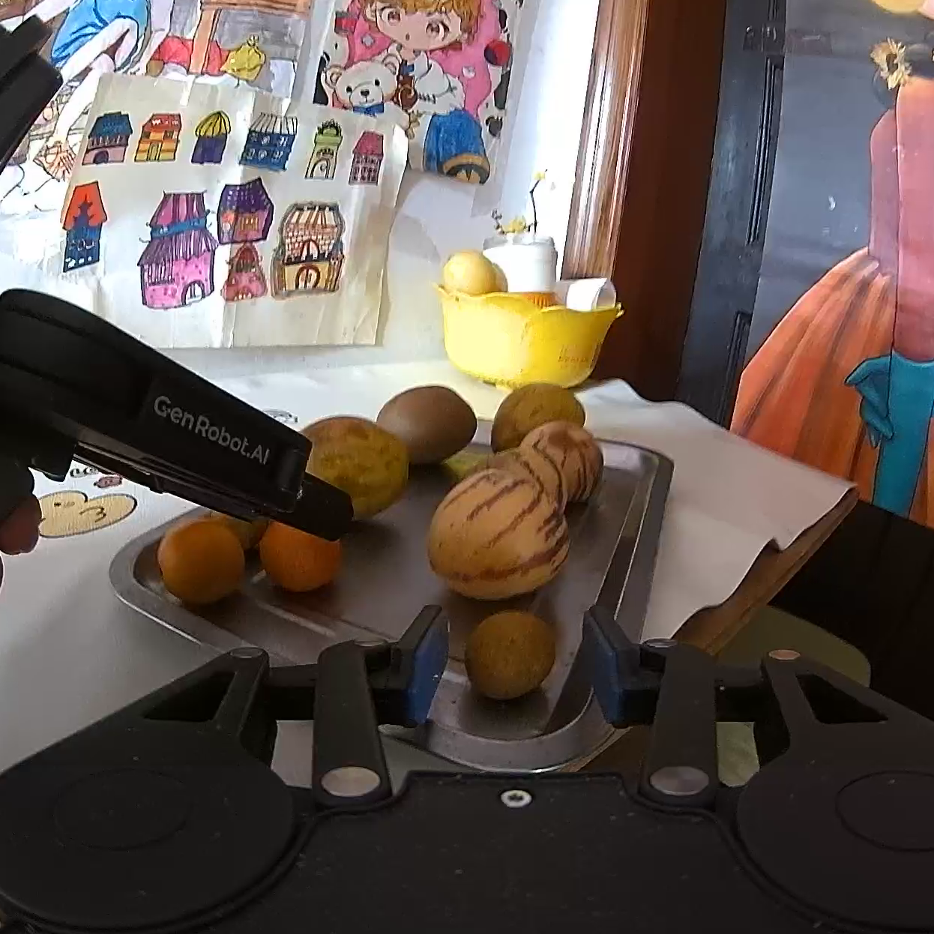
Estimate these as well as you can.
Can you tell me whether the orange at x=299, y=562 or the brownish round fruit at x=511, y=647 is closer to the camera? the brownish round fruit
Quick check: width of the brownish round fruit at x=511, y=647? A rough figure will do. 28 millimeters
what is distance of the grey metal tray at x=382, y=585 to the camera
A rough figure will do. 224 millimeters
